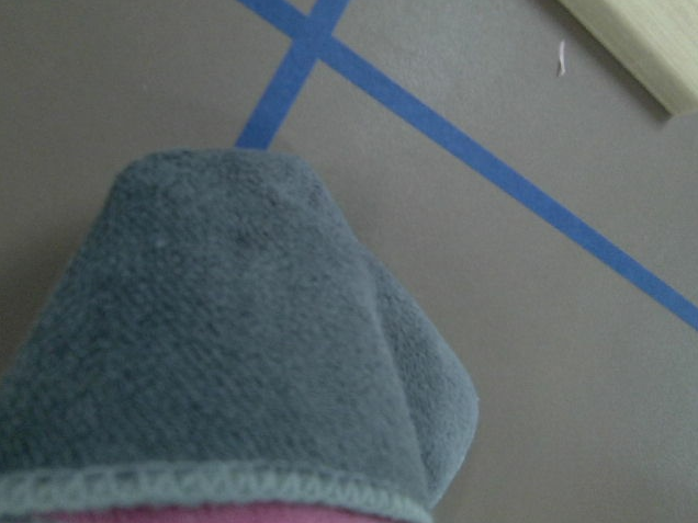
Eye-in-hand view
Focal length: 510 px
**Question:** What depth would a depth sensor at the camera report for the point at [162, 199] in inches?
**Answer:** 4.0 inches.

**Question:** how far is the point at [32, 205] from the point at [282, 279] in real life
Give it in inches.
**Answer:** 3.7 inches.

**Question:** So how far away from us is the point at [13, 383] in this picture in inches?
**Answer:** 3.2 inches.

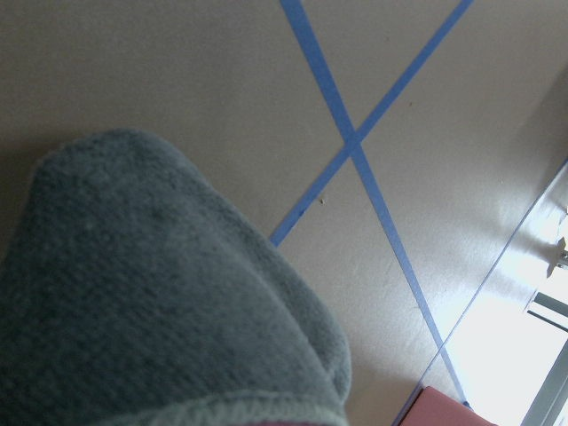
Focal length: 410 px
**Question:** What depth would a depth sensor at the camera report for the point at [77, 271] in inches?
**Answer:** 3.3 inches.

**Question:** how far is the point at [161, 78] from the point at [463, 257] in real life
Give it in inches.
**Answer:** 16.1 inches.

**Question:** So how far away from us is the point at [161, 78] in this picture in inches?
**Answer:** 6.0 inches.

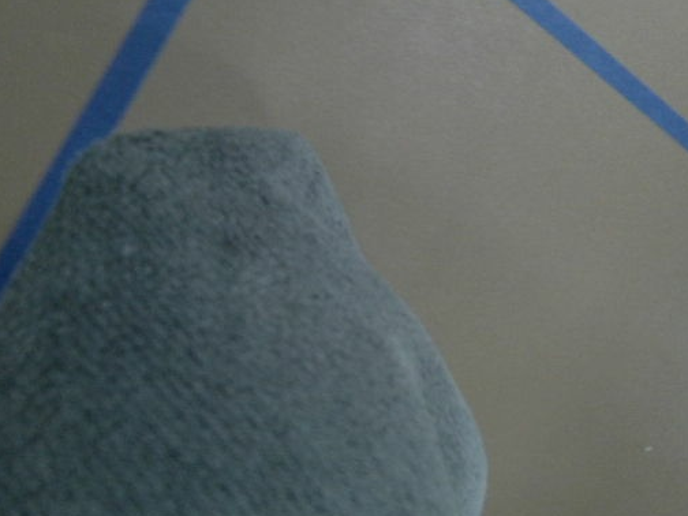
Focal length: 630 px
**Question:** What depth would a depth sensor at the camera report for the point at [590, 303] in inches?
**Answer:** 9.9 inches.

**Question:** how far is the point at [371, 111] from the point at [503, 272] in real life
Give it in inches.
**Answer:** 3.1 inches.

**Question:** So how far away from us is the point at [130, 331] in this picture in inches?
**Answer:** 3.3 inches.

